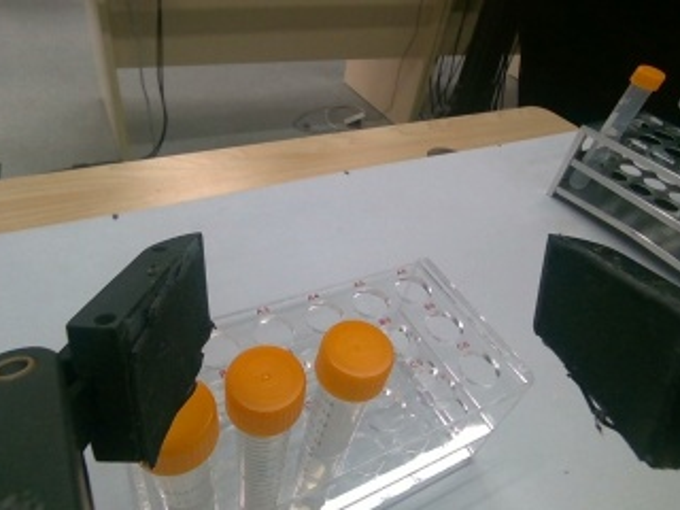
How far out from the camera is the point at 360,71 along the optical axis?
224.7cm

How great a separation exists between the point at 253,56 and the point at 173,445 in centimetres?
156.8

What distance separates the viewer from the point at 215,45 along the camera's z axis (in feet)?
4.602

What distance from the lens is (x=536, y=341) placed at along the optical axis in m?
0.306

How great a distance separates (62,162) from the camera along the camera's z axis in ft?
4.966

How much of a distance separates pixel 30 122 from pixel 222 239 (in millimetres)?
1779

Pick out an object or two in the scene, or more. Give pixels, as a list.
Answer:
- clear rack [428,351]

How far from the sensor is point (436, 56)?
177.0 centimetres

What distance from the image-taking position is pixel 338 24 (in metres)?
1.536

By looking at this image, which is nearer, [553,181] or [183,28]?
[553,181]

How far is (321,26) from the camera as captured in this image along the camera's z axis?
1.516m

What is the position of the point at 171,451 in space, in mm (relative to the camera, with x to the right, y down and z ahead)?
(-37, 43, 99)

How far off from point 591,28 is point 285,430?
1.397m

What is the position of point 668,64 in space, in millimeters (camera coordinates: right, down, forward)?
(720, -418, 1029)

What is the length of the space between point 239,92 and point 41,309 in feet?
6.776

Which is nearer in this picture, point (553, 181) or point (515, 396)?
point (515, 396)

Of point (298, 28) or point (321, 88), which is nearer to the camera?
point (298, 28)

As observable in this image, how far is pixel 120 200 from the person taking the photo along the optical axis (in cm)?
37.7
